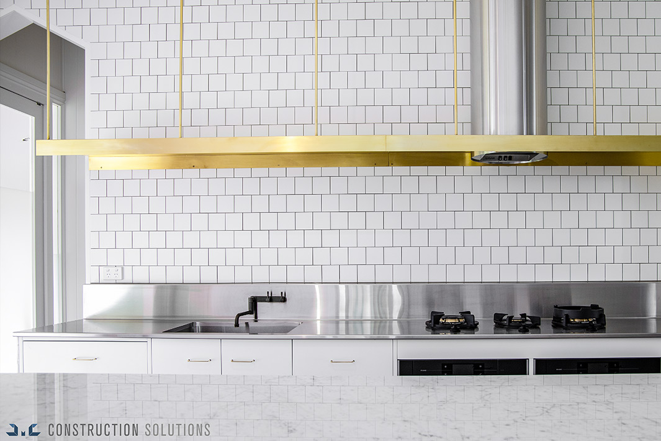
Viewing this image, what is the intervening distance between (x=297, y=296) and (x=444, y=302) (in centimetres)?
88

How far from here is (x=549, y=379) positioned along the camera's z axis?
114 centimetres

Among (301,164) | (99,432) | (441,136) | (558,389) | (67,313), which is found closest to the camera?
(99,432)

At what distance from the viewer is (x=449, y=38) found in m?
3.30

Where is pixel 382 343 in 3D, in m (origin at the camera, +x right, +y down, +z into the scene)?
(0.26, 0.60, 2.59)

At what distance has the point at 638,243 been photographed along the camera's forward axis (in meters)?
3.26

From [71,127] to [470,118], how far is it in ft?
9.91

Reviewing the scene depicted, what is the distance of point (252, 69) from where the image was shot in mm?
3342

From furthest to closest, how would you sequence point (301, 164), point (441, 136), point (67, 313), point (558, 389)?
point (67, 313)
point (301, 164)
point (441, 136)
point (558, 389)

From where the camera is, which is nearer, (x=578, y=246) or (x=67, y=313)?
(x=578, y=246)

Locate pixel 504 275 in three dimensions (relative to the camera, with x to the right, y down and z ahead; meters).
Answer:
(1.07, 0.34, 3.25)

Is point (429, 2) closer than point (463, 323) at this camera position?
No

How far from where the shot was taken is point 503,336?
256 cm

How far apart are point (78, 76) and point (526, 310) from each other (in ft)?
12.3

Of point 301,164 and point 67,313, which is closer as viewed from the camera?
point 301,164

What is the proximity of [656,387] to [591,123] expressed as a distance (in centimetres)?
262

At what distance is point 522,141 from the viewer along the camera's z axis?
2537 millimetres

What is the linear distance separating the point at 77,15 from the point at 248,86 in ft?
3.95

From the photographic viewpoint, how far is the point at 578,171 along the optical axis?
10.7 feet

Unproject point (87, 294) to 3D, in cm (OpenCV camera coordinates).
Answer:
(-152, 46, 330)

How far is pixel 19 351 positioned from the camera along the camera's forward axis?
2.70 m

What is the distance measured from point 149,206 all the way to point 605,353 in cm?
271

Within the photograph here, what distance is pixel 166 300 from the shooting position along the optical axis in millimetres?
3258
